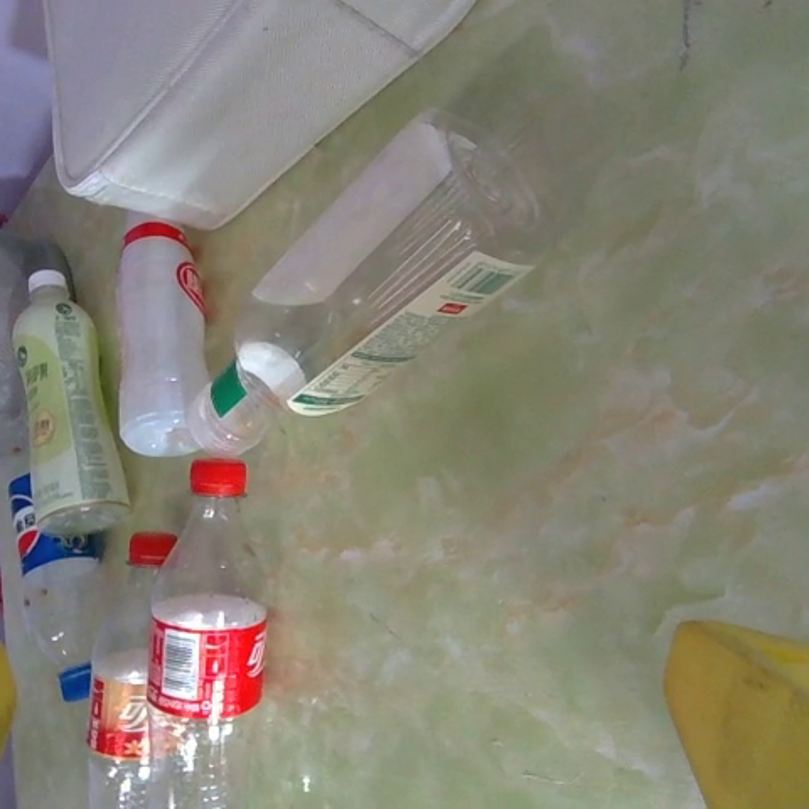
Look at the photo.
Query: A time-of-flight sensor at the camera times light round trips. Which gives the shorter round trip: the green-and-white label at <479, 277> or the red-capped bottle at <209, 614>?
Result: the green-and-white label
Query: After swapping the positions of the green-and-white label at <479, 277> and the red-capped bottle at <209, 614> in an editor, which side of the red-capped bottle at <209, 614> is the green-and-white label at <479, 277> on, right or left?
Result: left
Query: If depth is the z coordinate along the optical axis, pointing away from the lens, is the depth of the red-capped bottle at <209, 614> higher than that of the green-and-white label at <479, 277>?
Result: yes
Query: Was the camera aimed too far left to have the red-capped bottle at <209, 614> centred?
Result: no
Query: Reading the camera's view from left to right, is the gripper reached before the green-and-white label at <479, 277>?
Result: yes
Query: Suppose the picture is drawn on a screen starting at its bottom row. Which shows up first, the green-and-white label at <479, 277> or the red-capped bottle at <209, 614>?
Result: the red-capped bottle
